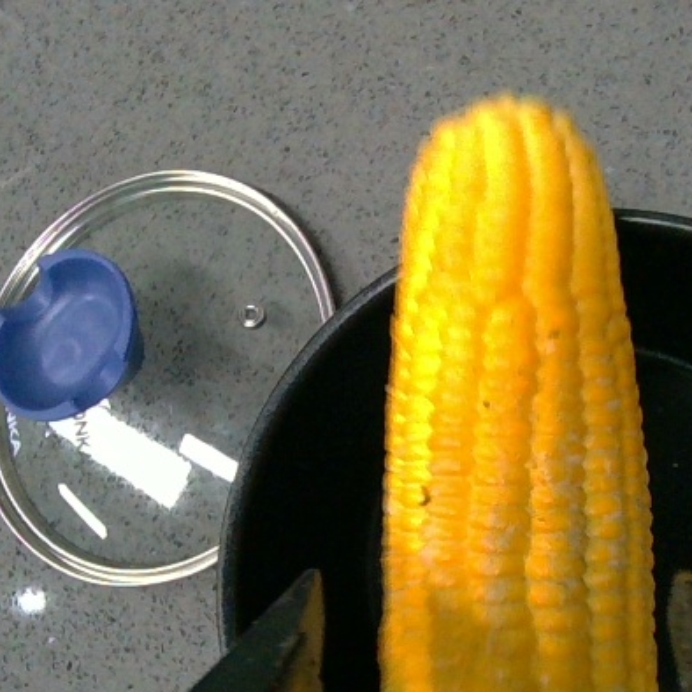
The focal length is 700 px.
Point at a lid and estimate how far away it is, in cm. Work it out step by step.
Position in the image: (176, 271)
Endpoints: (45, 559), (224, 177)
Apparent size = √((224 − 45)² + (559 − 177)²) = 422 px
Real size ≈ 16.9 cm
Distance from the camera = focal length × real size / apparent size = 700 × 16.9 / 422 = 28.0 cm
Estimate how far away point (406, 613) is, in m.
0.12
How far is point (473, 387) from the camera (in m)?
0.12
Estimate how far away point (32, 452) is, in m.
0.29
